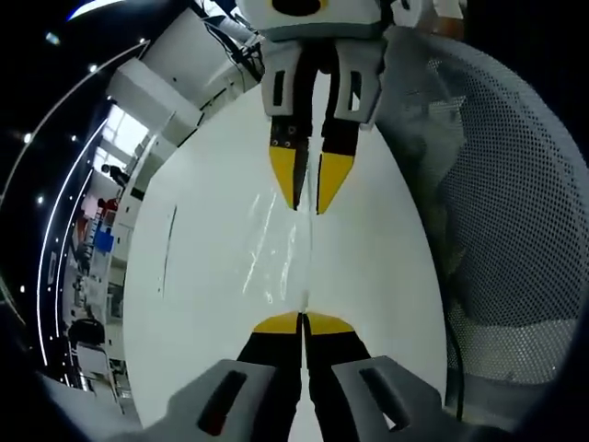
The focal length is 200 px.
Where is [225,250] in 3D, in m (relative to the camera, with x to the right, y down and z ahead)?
(-0.135, 0.053, 0.331)

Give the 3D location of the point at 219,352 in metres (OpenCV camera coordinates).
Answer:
(-0.136, 0.221, 0.254)

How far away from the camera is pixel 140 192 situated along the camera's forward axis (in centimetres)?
226.4

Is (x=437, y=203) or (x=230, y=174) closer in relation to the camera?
(x=437, y=203)

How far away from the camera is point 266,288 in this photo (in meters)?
0.260

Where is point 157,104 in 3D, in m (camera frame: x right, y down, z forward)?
(-2.727, -2.247, 2.466)

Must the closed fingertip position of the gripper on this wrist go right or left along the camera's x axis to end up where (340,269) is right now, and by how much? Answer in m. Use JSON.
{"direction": "right", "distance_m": 0.051}

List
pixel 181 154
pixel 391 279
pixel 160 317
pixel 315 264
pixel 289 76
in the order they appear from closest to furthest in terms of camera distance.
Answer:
pixel 289 76 < pixel 391 279 < pixel 315 264 < pixel 160 317 < pixel 181 154

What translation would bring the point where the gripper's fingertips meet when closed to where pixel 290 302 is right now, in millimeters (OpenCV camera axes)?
(-9, 53, 111)

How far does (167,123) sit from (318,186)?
404.9cm

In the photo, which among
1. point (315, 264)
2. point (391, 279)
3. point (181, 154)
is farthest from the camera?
point (181, 154)

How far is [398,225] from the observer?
20.4cm

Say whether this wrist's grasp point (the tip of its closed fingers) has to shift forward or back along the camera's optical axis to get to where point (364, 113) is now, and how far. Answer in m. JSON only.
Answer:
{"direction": "back", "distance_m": 0.019}

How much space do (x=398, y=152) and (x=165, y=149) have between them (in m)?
3.089

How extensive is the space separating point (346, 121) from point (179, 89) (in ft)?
17.303

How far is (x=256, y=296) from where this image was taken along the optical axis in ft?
0.864

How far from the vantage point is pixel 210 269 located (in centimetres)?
33.5

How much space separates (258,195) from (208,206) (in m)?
0.158

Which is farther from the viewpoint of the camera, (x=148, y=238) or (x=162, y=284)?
(x=148, y=238)

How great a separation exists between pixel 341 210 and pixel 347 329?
180 millimetres

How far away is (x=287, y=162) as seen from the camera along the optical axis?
13.7 cm

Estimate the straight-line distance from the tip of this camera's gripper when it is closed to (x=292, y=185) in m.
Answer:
0.080

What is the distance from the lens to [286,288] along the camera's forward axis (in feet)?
0.804

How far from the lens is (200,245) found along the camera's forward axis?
380 mm

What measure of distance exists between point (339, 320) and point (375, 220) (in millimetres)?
155

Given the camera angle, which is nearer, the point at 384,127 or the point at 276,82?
the point at 276,82

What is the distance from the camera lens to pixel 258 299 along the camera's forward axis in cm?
26.0
